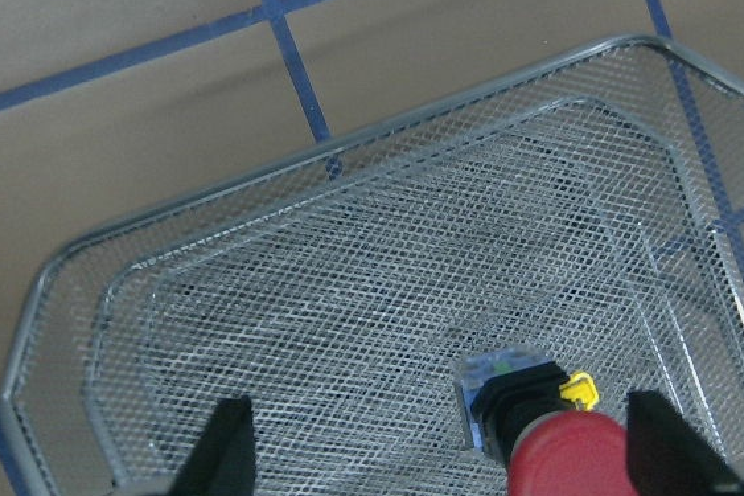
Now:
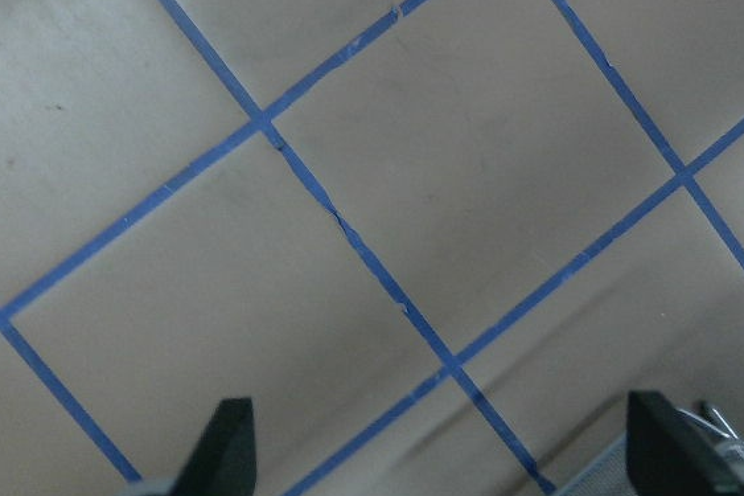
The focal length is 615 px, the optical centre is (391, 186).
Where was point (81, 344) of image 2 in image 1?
out of view
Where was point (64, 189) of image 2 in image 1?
out of view
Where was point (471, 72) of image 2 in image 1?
out of view
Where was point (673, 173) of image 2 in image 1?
out of view
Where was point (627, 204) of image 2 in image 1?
out of view
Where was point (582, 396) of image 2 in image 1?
[422, 104]
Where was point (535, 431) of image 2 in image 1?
[352, 126]
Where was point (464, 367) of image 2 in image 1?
[288, 16]
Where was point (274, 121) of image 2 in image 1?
out of view
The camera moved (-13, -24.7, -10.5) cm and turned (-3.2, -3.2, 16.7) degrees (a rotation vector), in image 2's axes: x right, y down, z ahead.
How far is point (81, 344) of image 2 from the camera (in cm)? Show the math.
Same point in image 1: out of view, so can't triangulate
Estimated depth ~ 45.5 cm
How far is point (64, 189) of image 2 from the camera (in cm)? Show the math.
Same point in image 1: out of view, so can't triangulate
Estimated depth ~ 45.0 cm
